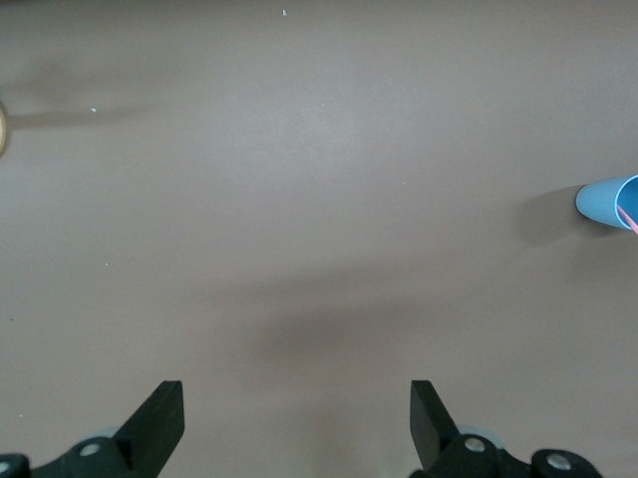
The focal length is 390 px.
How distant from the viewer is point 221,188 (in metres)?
0.62

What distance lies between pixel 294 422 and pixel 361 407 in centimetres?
11.9

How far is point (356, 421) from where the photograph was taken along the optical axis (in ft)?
2.18

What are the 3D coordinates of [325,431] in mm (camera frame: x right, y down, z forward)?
(6, 328, 668)

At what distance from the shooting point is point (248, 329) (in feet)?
2.11

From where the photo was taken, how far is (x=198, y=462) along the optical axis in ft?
2.24

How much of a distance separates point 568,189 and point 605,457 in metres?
0.48

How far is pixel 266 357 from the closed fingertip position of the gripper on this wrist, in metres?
0.51

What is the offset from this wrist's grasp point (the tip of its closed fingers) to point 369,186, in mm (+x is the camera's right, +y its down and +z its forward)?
(85, -152, 449)

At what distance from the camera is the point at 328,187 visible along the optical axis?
61.5 centimetres

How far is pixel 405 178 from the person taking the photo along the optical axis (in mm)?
613

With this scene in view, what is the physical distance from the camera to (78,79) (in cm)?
58.6

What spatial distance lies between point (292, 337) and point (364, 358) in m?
0.13

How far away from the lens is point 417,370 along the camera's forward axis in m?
0.65

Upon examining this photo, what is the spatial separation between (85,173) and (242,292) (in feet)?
1.03

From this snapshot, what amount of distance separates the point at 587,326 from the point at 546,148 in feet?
1.00

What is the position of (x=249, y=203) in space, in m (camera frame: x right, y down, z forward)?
(-0.116, -0.064, 0.620)

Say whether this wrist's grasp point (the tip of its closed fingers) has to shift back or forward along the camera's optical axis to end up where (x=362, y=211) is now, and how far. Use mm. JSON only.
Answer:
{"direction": "forward", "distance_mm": 455}

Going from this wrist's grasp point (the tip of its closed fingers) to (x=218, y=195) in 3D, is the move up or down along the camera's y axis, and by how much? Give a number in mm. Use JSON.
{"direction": "up", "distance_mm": 138}

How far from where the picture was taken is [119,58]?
581 millimetres

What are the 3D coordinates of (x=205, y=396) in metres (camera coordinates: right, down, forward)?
(-0.200, 0.264, 0.660)

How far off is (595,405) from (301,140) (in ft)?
2.20
